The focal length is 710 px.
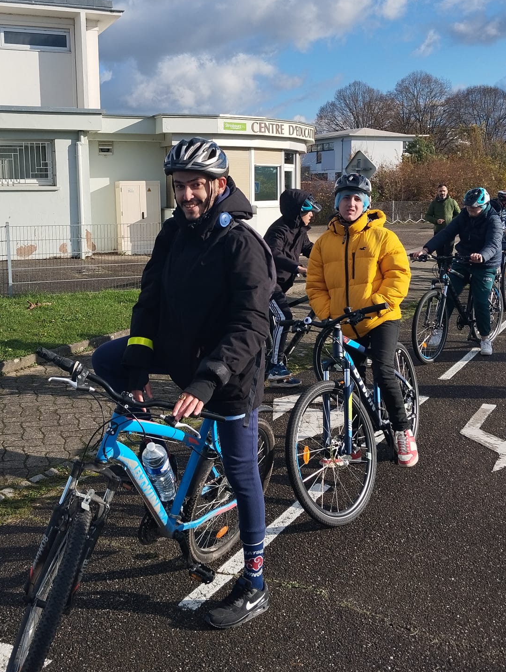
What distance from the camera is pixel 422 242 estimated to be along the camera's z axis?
1033 inches

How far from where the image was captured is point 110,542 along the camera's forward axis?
4.15 metres

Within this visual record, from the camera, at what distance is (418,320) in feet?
27.5

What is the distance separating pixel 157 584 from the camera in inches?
147

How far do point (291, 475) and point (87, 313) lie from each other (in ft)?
23.0

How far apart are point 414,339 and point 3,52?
60.3 ft

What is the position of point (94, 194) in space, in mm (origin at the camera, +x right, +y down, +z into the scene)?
(-4691, -4181, 20494)

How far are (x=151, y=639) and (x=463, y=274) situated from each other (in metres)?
6.66

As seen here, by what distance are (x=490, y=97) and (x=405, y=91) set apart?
9584 millimetres

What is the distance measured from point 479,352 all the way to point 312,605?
613 centimetres

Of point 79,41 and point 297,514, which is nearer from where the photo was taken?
point 297,514

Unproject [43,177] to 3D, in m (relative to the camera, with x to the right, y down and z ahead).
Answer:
(-5.73, -4.32, 18.85)

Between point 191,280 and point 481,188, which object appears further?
point 481,188

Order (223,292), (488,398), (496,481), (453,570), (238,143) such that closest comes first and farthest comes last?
(223,292)
(453,570)
(496,481)
(488,398)
(238,143)

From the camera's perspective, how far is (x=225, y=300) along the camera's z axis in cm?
320

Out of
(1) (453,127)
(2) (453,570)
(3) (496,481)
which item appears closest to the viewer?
(2) (453,570)

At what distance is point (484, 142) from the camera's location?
2068 inches

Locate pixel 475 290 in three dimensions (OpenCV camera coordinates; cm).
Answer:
(273, -56, 880)

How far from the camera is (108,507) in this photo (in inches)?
114

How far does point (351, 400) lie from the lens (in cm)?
450

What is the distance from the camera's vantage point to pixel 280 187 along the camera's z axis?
77.1ft

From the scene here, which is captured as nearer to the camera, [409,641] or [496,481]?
[409,641]

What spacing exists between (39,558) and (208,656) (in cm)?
88
